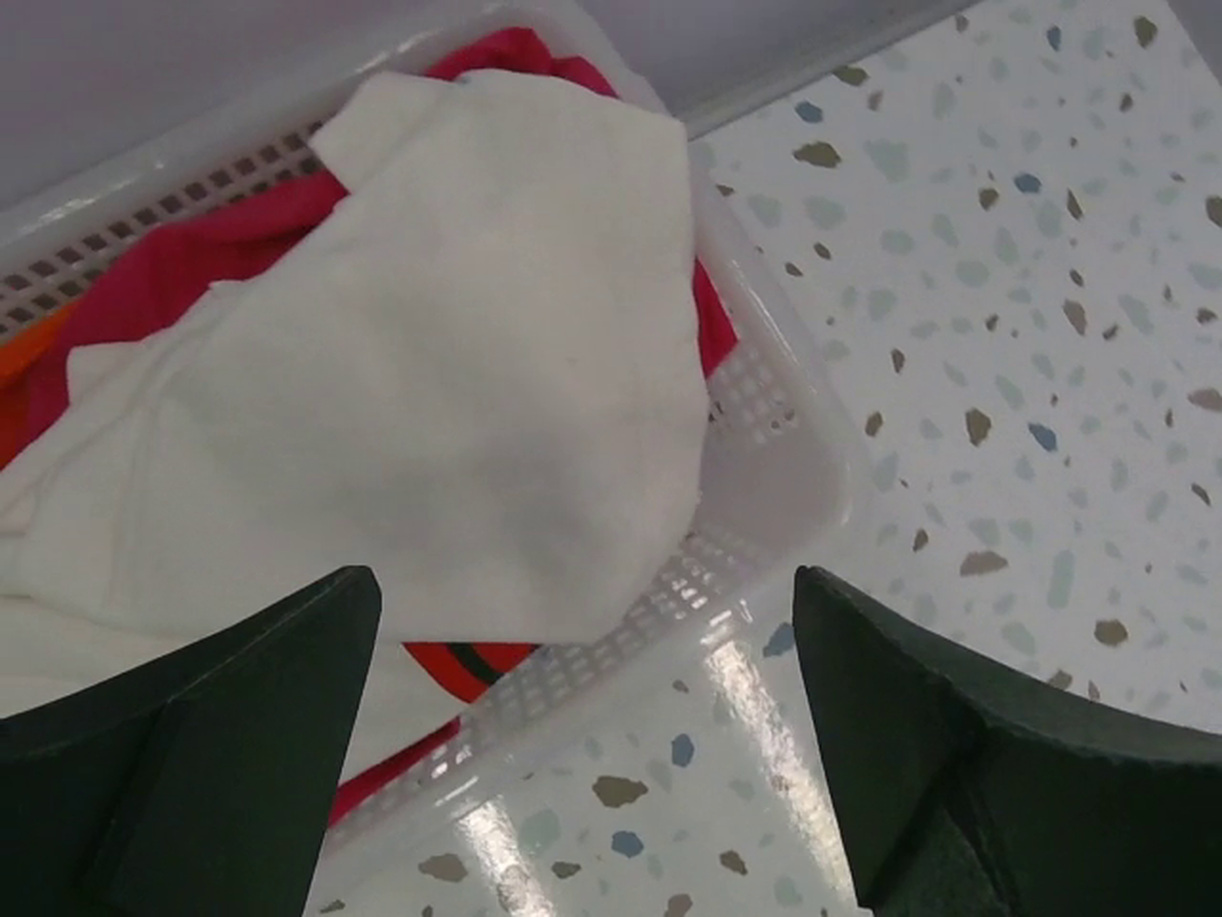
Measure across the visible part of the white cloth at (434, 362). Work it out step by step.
Actual size ≈ 22.4 cm
Edge pixels: (75, 404), (695, 333)
Size in pixels = √((695 - 75)² + (404 - 333)²) = 624 px
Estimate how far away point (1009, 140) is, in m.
0.423
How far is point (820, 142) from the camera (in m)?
0.412
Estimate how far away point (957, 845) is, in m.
0.079
